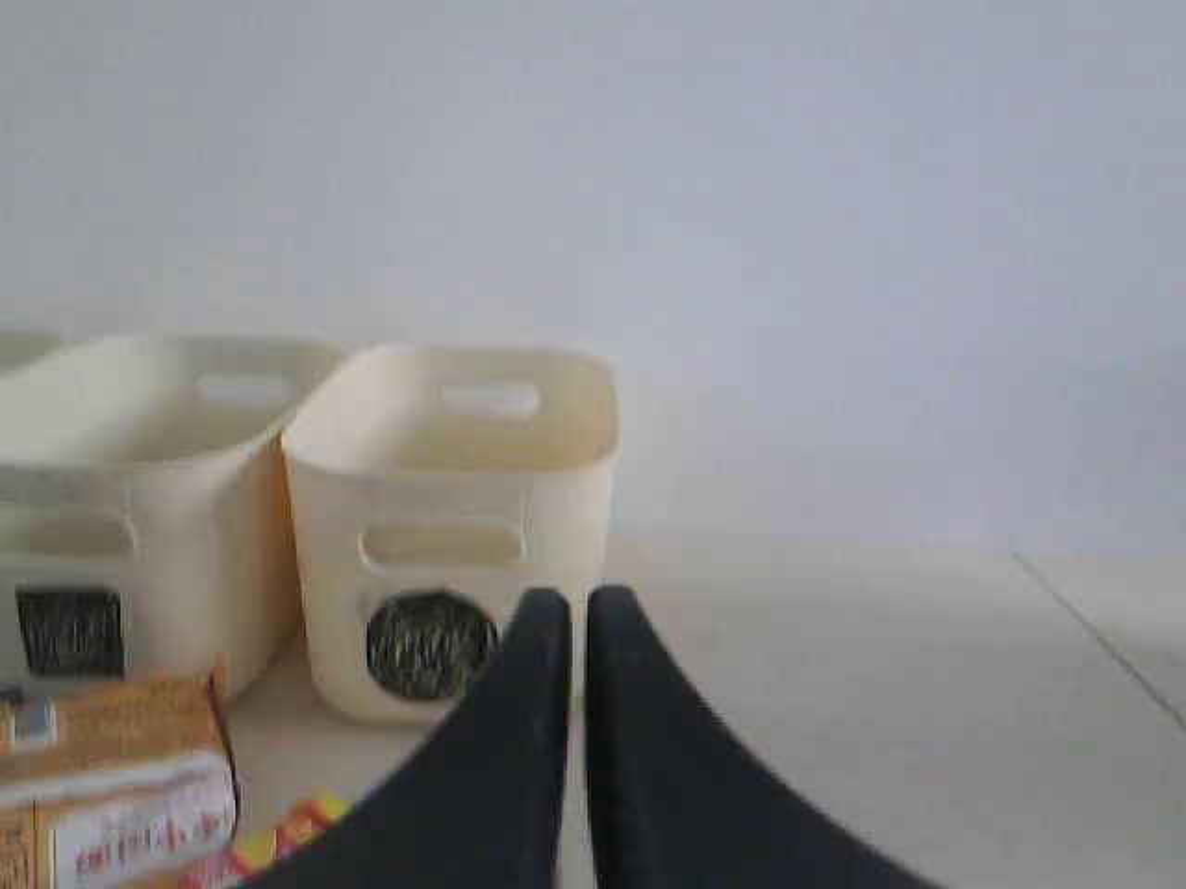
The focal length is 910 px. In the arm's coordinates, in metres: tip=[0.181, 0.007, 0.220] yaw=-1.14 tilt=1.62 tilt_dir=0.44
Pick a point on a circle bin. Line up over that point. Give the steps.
Circle bin: at (453, 517)
Spot straight below the gripper: below the picture
Offset right in the picture ≈ -0.060 m
Offset up in the picture ≈ 0.296 m
Picture right, in the arm's axes = (cos(yaw), sin(yaw)) = (cos(-1.14), sin(-1.14)) = (0.418, -0.909)
Picture up, in the arm's axes = (-sin(yaw), cos(yaw)) = (0.909, 0.418)
Move = offset right × picture right + offset up × picture up = -0.060 × (0.418, -0.909) + 0.296 × (0.909, 0.418) = (0.244, 0.178) m
Goal = tip + move = (0.181, 0.007) + (0.244, 0.178) = (0.425, 0.185) m
Length of the move = √(0.244² + 0.178²) = 0.302 m
Lined up before moving (within 0.02 m)? 0.302 ≥ 0.02, so no
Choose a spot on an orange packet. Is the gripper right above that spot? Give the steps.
Orange packet: at (113, 778)
Spot straight below the gripper: below the picture
Offset right in the picture ≈ -0.182 m
Offset up in the picture ≈ 0.198 m
Picture right, in the arm's axes = (cos(yaw), sin(yaw)) = (cos(-1.14), sin(-1.14)) = (0.418, -0.909)
Picture up, in the arm's axes = (-sin(yaw), cos(yaw)) = (0.909, 0.418)
Move = offset right × picture right + offset up × picture up = -0.182 × (0.418, -0.909) + 0.198 × (0.909, 0.418) = (0.104, 0.248) m
Goal = tip + move = (0.181, 0.007) + (0.104, 0.248) = (0.285, 0.255) m
Length of the move = √(0.104² + 0.248²) = 0.269 m
Lined up (within 0.02 m)? 0.269 ≥ 0.02, so no
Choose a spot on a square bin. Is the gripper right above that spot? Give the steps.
Square bin: at (130, 502)
Spot straight below the gripper: below the picture
Offset right in the picture ≈ -0.209 m
Offset up in the picture ≈ 0.291 m
Picture right, in the arm's axes = (cos(yaw), sin(yaw)) = (cos(-1.14), sin(-1.14)) = (0.418, -0.909)
Picture up, in the arm's axes = (-sin(yaw), cos(yaw)) = (0.909, 0.418)
Move = offset right × picture right + offset up × picture up = -0.209 × (0.418, -0.909) + 0.291 × (0.909, 0.418) = (0.177, 0.312) m
Goal = tip + move = (0.181, 0.007) + (0.177, 0.312) = (0.358, 0.319) m
Length of the move = √(0.177² + 0.312²) = 0.359 m
Lined up (within 0.02 m)? 0.359 ≥ 0.02, so no
